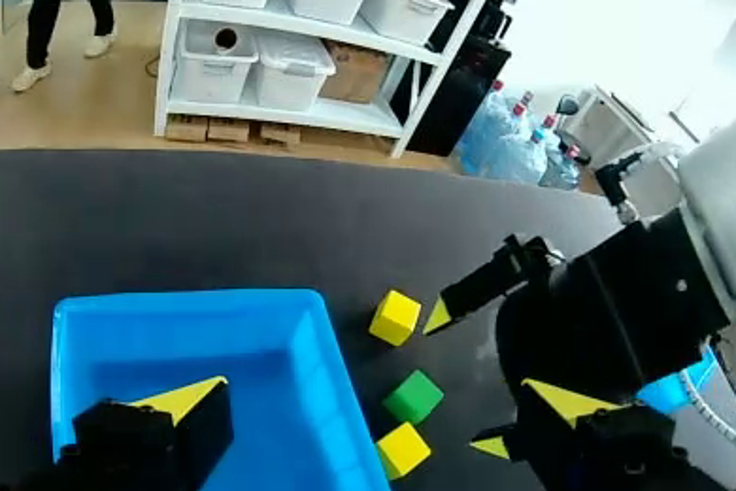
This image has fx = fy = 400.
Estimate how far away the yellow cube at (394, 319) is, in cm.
34.0
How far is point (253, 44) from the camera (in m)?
1.312
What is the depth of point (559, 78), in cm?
240.0
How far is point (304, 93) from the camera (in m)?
1.474
